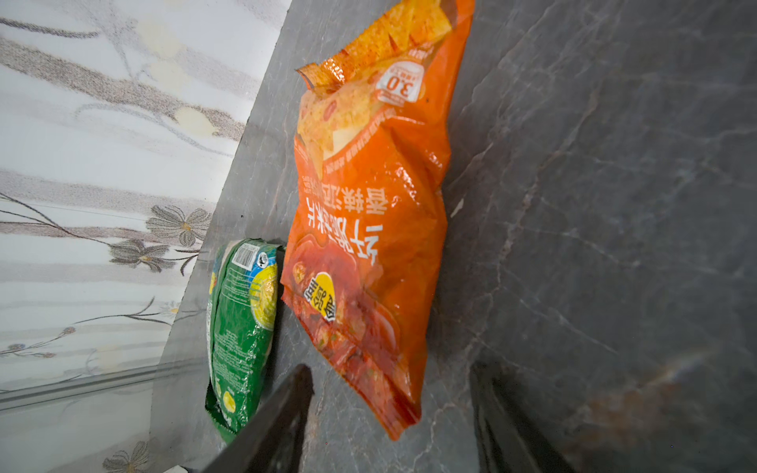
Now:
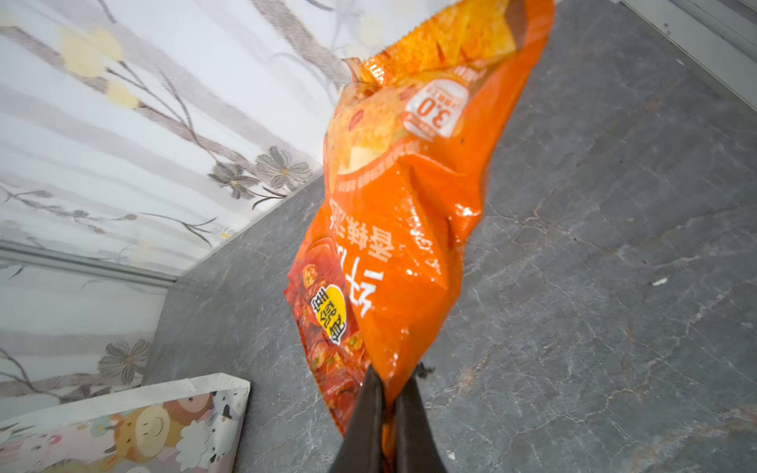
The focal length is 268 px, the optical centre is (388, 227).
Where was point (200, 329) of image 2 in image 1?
[168, 418]
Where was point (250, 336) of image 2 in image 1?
[189, 417]
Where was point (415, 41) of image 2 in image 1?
moved
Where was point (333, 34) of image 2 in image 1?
[121, 60]
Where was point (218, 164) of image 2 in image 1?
[112, 247]
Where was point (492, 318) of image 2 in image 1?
hidden
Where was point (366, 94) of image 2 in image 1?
moved
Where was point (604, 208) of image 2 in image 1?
hidden
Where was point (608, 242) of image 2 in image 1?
hidden
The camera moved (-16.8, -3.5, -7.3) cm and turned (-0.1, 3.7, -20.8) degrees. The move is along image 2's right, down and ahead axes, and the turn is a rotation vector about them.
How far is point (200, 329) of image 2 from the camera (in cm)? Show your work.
Match in image 1: (168, 418)
Lens distortion: small, but non-square pixels can throw off triangulation
Depth by eye: about 58.0 cm
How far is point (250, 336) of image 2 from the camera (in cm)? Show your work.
Match in image 1: (189, 417)
Lens distortion: small, but non-square pixels can throw off triangulation
Depth by eye: about 45.8 cm
